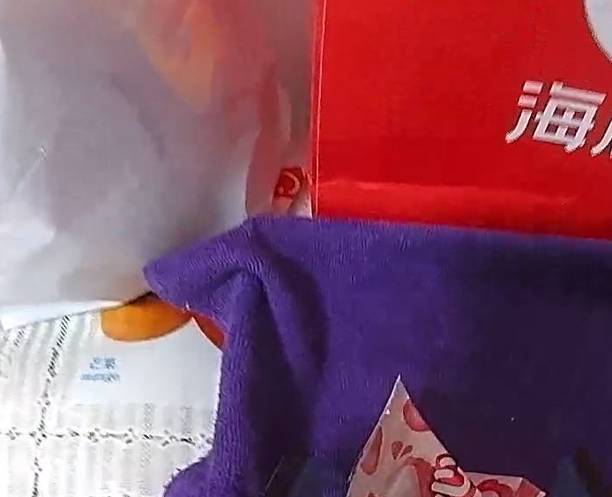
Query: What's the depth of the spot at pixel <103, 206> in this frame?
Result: roughly 16.8 centimeters
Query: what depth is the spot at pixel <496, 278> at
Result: roughly 20.7 centimeters
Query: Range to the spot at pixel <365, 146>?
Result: roughly 18.5 centimeters
